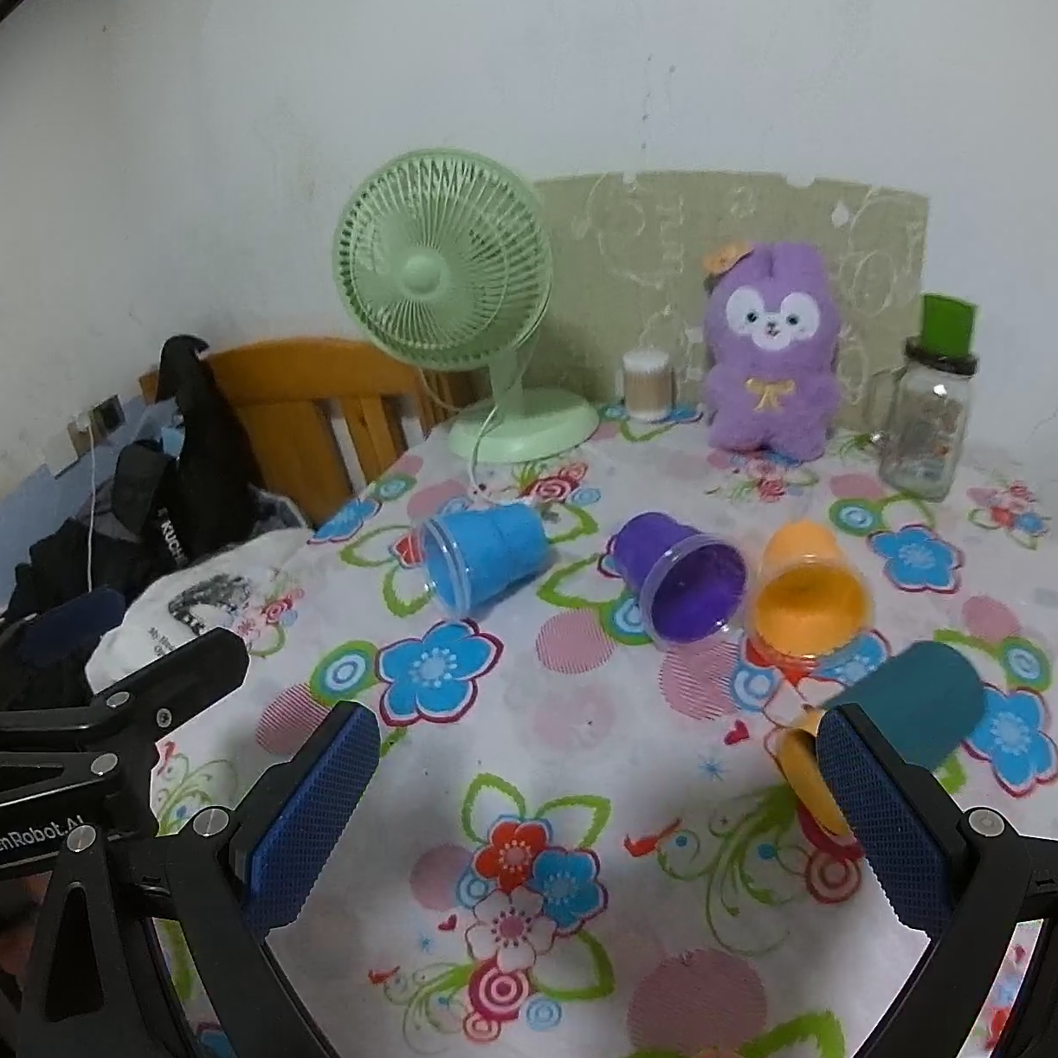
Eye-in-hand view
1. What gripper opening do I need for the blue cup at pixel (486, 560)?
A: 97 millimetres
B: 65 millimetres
B
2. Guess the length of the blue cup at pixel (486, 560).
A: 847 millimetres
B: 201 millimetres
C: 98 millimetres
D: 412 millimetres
C
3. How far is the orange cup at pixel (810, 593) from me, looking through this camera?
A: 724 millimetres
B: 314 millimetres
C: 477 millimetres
B
